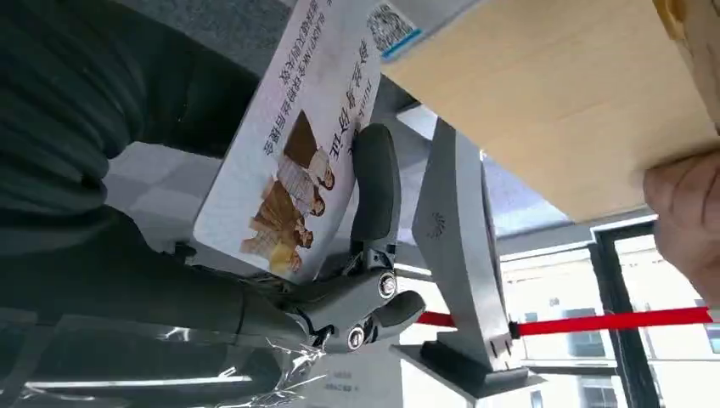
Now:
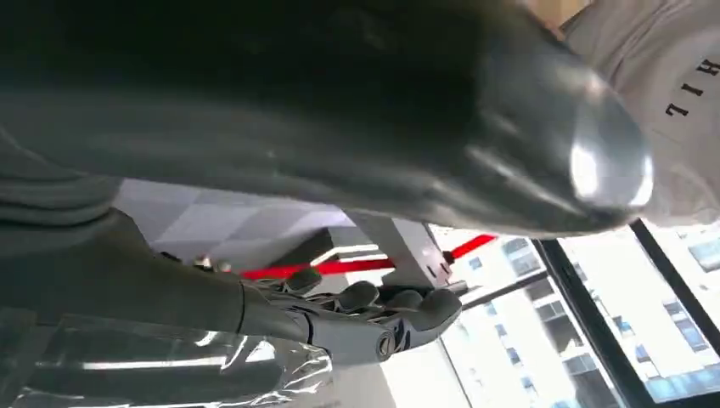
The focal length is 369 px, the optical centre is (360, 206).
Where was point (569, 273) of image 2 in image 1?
[643, 378]
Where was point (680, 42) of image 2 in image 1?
out of view
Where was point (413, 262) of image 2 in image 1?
[476, 329]
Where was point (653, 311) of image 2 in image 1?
out of view
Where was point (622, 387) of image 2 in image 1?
out of view
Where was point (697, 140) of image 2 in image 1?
out of view
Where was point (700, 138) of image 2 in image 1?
out of view
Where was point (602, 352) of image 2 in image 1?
out of view
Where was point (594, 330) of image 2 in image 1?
out of view
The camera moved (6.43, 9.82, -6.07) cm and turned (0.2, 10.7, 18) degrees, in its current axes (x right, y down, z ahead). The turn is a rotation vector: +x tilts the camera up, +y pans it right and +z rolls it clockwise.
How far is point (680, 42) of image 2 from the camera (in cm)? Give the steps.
In image 1: out of view, so can't triangulate
Depth by eye: about 64.9 cm
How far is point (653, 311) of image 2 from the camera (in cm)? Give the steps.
In image 1: out of view, so can't triangulate
Depth by eye: about 264.8 cm
